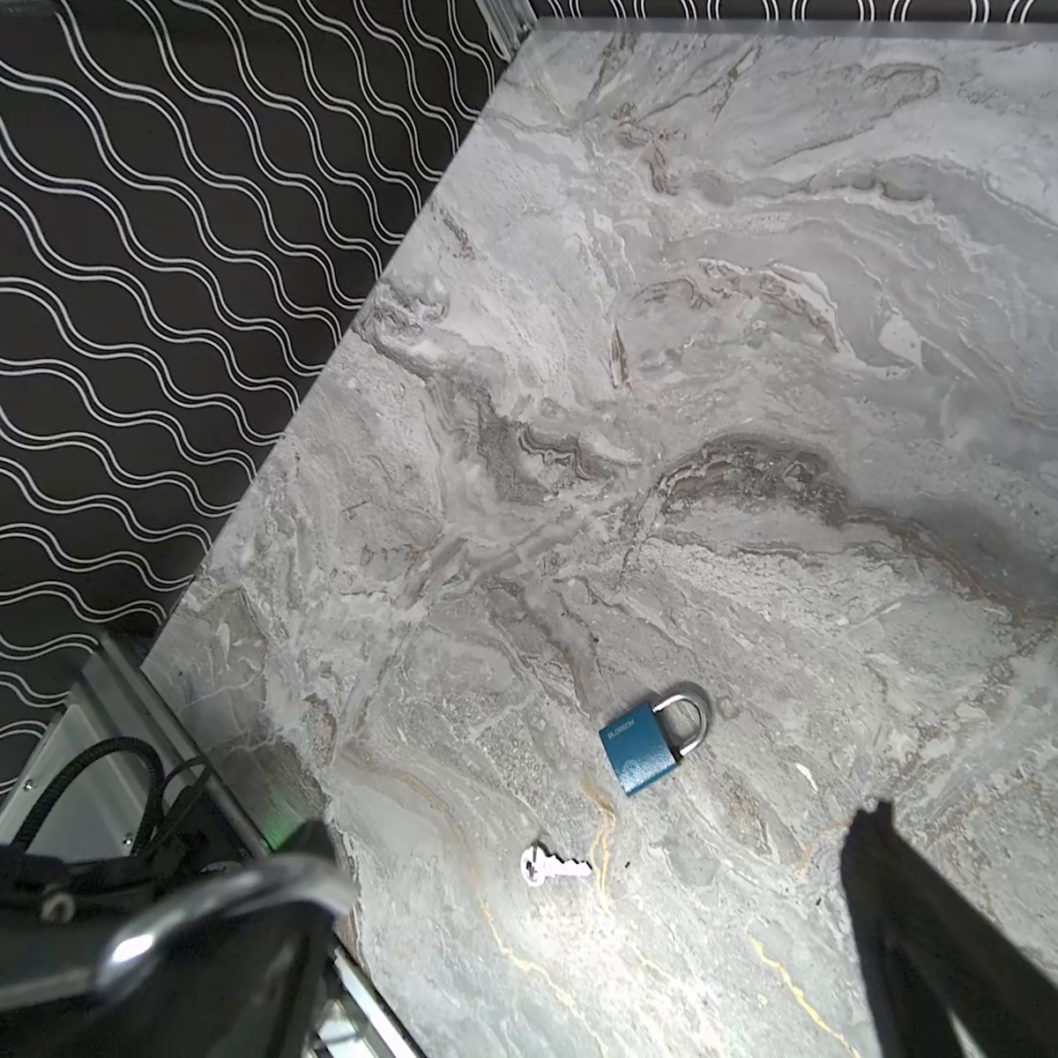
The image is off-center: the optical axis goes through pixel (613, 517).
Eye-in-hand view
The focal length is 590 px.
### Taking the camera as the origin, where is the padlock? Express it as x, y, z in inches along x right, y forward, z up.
(1.1, 13.1, -4.9)

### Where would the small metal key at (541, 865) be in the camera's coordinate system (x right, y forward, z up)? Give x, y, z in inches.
(-1.1, 13.5, -7.5)

